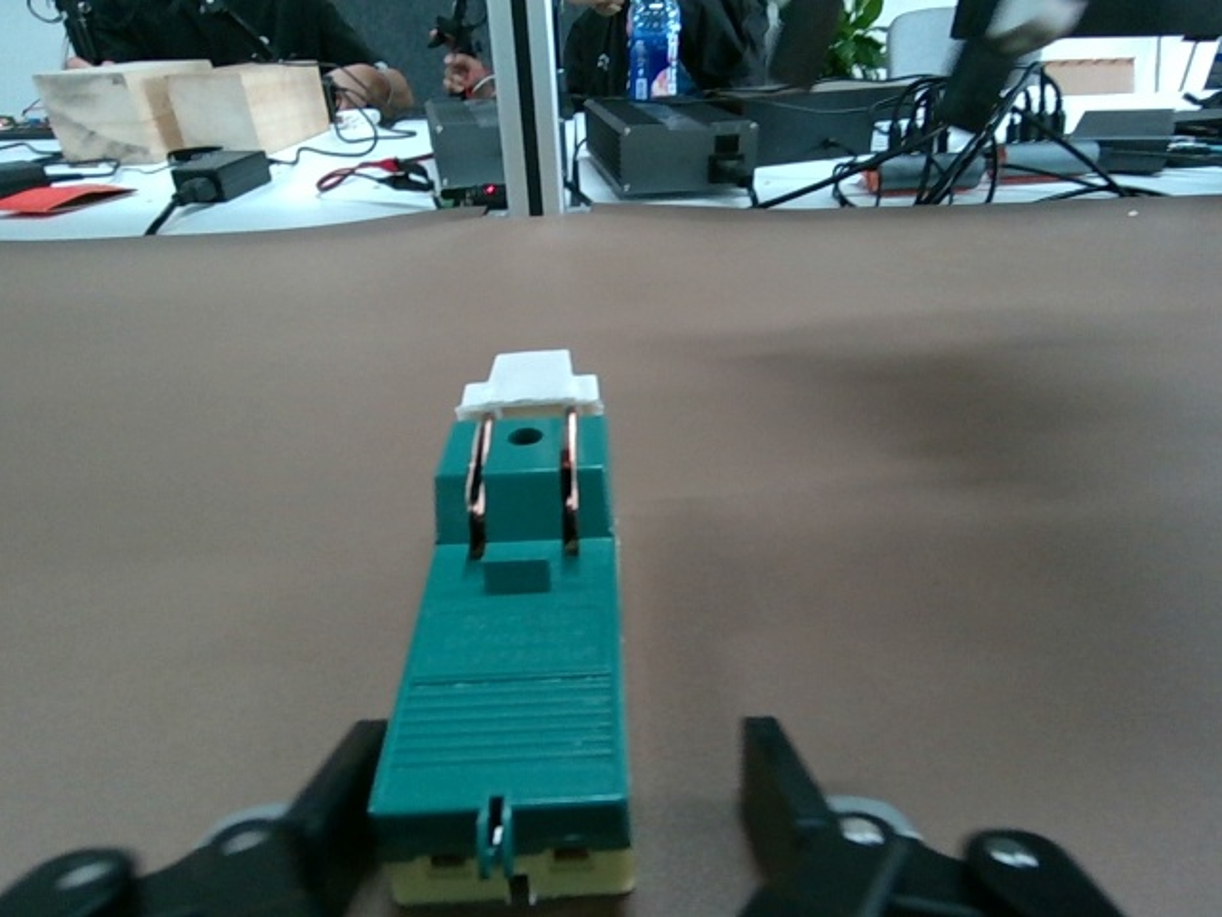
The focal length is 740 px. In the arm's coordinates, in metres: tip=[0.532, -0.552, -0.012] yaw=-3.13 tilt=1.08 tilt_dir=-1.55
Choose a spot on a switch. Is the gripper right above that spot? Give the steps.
Switch: pixel (510, 667)
Spot straight below the gripper: (570, 746)
Offset right in the picture ≈ -0.009 m
Offset up in the picture ≈ -0.008 m, after correcting for the viewing angle (in raw pixels, the point is above the landing spot)
Picture right, in the arm's axes = (cos(yaw), sin(yaw)) = (cos(-3.13), sin(-3.13)) = (-1.000, -0.012)
Picture up, in the arm's axes = (-sin(yaw), cos(yaw)) = (0.012, -1.000)
Move = offset right × picture right + offset up × picture up = -0.009 × (-1.000, -0.012) + (-0.008) × (0.012, -1.000) = (0.009, 0.008) m
Target = tip + move = (0.532, -0.552) + (0.009, 0.008) = (0.541, -0.544) m
Length of the move = √(0.009² + 0.008²) = 0.012 m
Lined up (within 0.02 m)? 0.012 < 0.02, so yes
